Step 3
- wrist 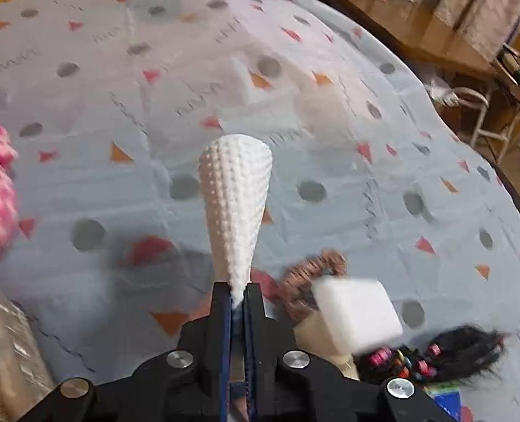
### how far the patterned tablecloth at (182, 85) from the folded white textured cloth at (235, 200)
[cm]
30.6

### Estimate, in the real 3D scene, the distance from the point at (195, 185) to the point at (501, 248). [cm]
43.7

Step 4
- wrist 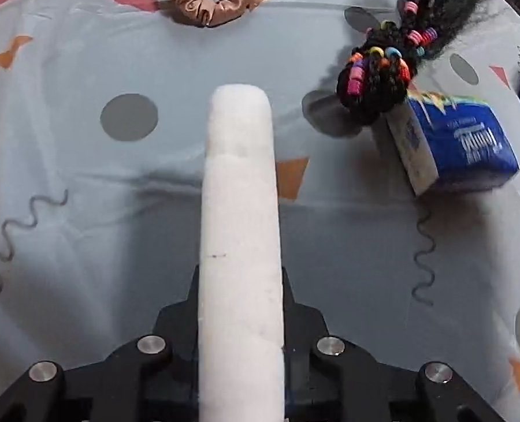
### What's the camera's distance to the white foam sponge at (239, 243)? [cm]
7.8

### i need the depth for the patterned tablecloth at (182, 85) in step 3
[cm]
38.3

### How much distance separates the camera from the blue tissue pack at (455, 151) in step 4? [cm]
15.6

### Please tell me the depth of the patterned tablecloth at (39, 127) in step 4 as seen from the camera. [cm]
13.7

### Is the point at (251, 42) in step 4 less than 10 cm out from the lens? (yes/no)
no

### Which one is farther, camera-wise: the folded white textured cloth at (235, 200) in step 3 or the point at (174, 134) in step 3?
point at (174, 134) in step 3

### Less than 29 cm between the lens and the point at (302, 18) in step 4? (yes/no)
yes

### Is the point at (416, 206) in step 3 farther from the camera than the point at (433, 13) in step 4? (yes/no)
yes

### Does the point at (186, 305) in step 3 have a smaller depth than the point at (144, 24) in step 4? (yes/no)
no

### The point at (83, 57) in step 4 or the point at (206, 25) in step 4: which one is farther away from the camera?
point at (206, 25) in step 4

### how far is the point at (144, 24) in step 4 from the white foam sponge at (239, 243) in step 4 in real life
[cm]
16.3

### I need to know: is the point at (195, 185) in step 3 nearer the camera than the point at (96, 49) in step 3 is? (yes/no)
yes

